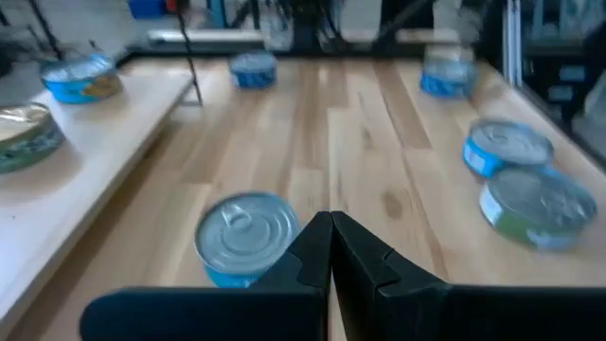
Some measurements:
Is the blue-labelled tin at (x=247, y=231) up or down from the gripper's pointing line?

down

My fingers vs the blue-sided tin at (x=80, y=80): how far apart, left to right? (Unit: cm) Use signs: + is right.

-29.5

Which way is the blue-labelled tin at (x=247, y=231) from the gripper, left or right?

left

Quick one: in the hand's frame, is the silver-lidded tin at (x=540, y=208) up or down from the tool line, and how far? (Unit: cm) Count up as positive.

-6.5

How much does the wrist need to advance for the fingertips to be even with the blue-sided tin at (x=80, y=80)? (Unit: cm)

30.5

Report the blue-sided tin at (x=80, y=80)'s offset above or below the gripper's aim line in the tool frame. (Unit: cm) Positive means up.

3.5

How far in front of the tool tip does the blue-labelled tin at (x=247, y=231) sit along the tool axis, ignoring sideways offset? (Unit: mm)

125

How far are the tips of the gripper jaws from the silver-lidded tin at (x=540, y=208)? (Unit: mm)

253

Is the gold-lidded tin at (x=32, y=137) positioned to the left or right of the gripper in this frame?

left

